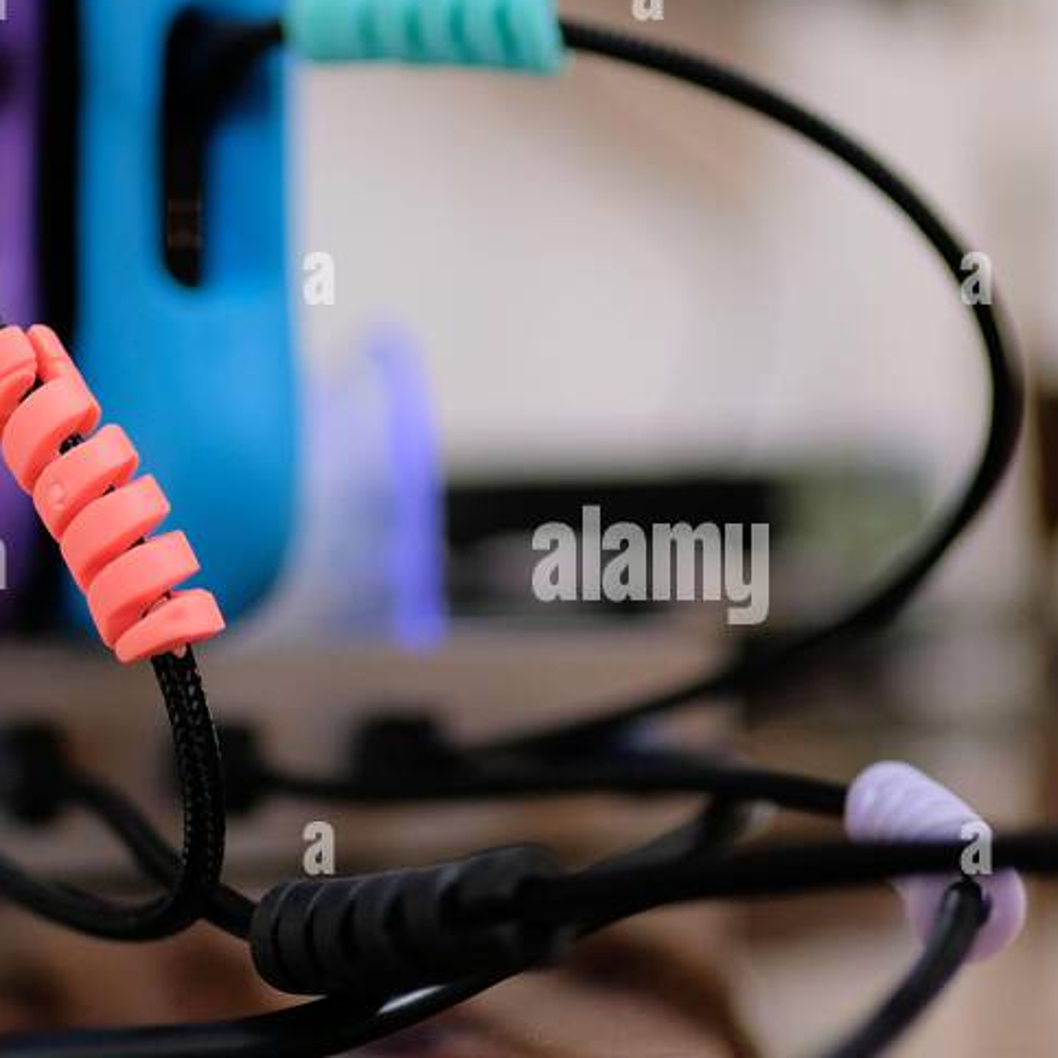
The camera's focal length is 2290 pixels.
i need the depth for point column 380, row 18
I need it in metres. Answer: About 0.237 m from the camera.
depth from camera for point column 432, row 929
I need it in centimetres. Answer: 17.6 cm from the camera.
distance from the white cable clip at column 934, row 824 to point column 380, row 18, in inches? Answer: My estimate is 4.1 in.
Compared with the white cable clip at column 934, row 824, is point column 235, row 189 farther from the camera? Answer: yes
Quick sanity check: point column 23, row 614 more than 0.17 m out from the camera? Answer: yes
